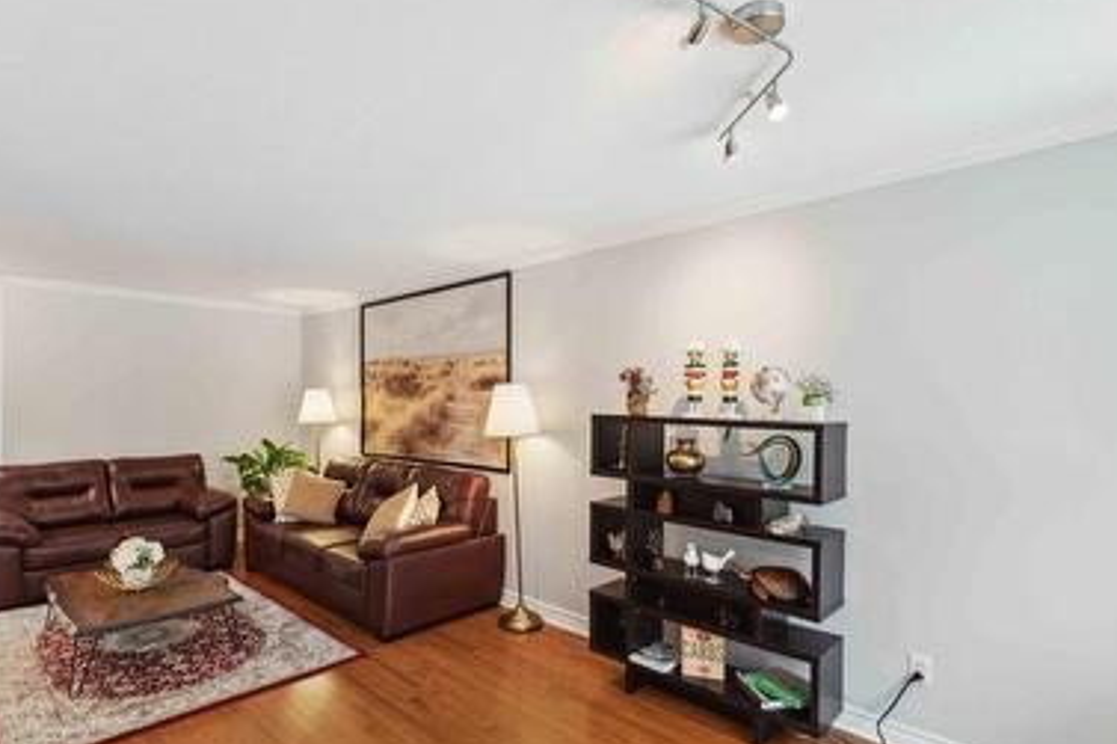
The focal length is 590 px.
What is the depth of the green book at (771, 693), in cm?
245.0
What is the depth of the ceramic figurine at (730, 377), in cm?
269.9
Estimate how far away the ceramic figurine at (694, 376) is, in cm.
278.7
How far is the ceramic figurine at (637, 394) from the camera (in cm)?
300.6
